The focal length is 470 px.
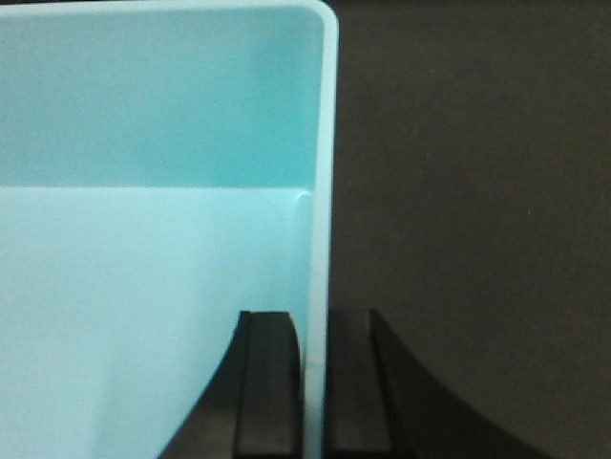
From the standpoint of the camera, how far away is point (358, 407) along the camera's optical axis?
0.277ft

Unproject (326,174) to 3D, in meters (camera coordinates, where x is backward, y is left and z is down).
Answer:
(-0.131, -0.006, -0.011)

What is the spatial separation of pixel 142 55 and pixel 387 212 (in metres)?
0.366

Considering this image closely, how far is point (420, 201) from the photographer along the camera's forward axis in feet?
1.719

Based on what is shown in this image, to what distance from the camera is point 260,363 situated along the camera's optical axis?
0.093 meters

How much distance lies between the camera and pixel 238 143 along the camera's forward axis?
0.748ft

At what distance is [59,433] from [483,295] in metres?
0.367

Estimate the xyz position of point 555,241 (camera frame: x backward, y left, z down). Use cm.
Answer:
(-48.3, -24.9, 2.8)

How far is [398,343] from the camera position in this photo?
9.9 cm

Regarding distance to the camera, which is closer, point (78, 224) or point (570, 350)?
point (78, 224)

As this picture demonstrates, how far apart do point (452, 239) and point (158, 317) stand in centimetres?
34.7

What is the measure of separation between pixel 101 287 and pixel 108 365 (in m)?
0.036

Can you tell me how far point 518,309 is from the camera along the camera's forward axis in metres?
0.443

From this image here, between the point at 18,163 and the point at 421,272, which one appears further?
the point at 421,272

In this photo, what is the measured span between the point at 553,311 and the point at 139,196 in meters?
0.378

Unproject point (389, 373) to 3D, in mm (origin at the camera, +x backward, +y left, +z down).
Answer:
(-88, -15, 29)

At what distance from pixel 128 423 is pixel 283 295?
0.089 m

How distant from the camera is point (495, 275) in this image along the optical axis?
465mm

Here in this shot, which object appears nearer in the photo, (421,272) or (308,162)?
(308,162)

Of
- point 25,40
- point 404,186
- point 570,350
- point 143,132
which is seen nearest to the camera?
point 25,40

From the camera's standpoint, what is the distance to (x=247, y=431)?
0.076m

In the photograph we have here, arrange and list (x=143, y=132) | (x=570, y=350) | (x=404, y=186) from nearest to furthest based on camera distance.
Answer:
1. (x=143, y=132)
2. (x=570, y=350)
3. (x=404, y=186)

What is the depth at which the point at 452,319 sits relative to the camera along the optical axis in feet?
1.450
